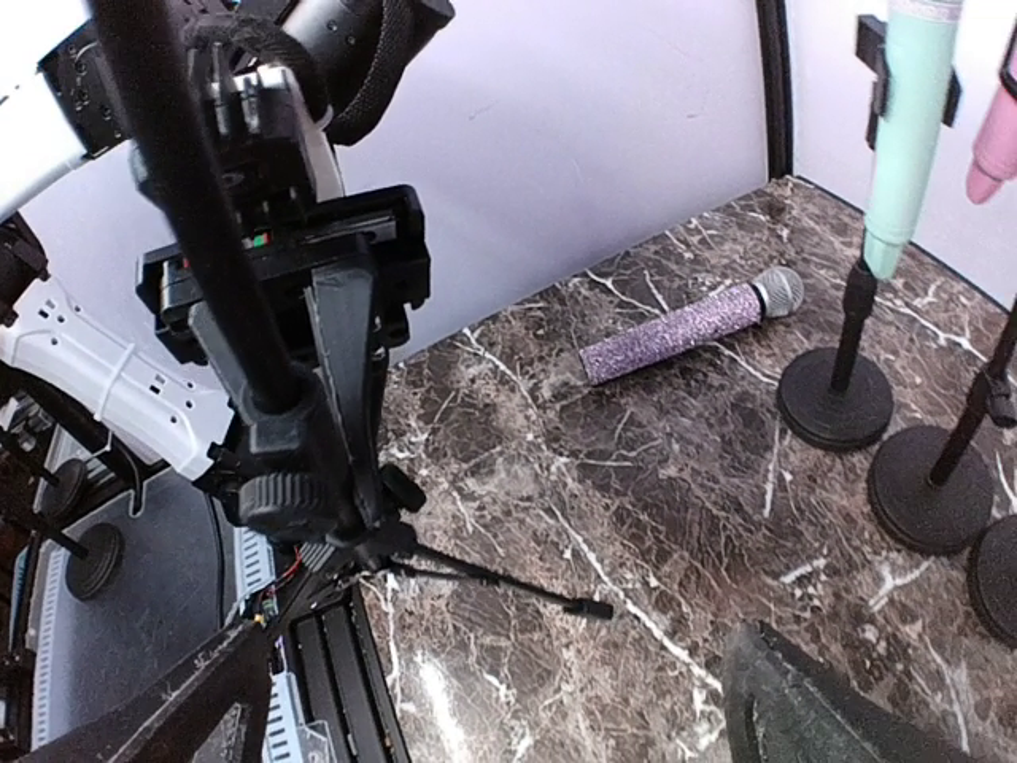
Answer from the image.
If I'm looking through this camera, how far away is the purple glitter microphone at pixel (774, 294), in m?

About 0.470 meters from the camera.

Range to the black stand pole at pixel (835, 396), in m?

It's 0.403 meters away.

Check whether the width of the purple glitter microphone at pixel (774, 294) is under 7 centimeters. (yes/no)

Yes.

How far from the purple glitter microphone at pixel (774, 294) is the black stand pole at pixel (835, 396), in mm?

roughly 119 millimeters

